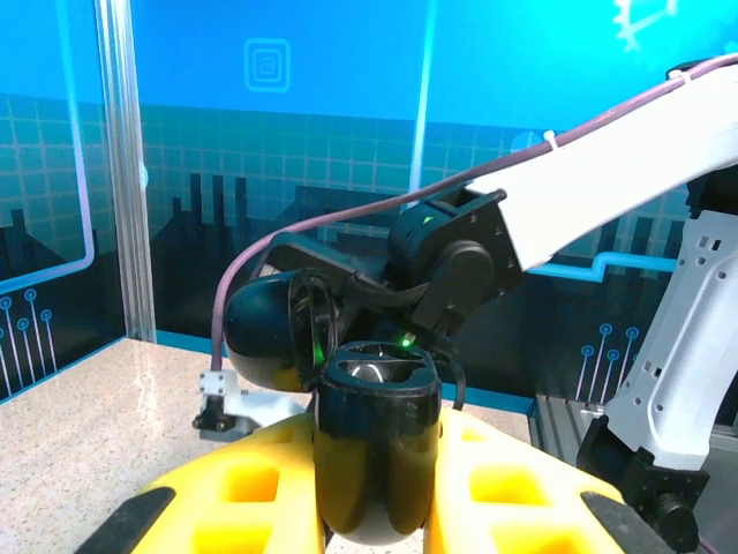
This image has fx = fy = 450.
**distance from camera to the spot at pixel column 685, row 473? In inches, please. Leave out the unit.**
13.5

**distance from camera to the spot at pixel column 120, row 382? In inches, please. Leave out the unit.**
26.5

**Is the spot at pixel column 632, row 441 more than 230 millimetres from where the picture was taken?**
Yes

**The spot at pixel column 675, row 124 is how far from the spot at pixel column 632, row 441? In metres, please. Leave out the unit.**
0.243

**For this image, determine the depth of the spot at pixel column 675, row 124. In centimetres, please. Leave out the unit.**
26.7

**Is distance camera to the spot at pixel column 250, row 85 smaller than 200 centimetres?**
Yes

